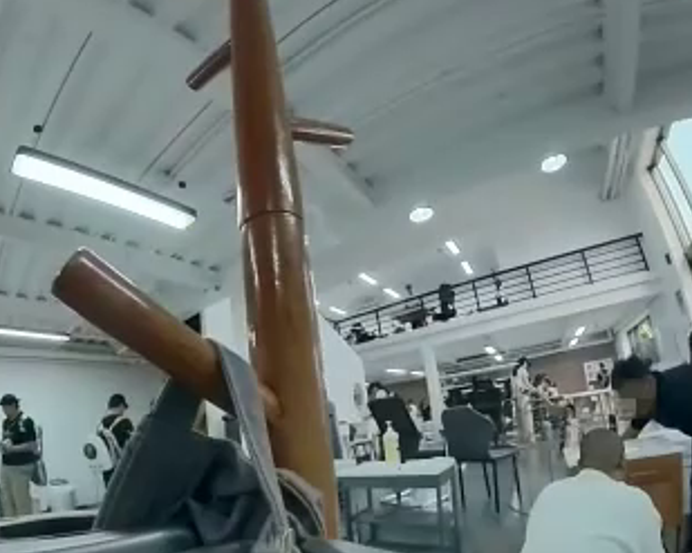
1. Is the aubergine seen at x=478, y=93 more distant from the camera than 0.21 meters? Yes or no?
I can't find the aubergine in this picture.
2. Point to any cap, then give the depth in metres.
x=175, y=462, 0.10 meters
